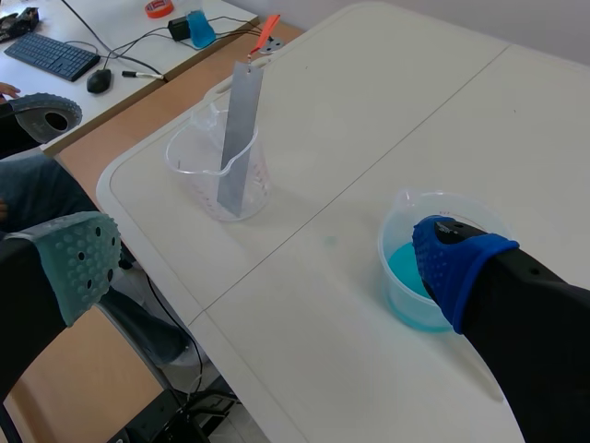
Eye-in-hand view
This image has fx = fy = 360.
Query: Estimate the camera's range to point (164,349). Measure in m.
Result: 1.148 metres
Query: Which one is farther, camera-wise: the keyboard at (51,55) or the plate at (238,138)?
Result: the keyboard
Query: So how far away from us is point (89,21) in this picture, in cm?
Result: 122.8 centimetres
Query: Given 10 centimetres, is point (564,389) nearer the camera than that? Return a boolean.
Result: true
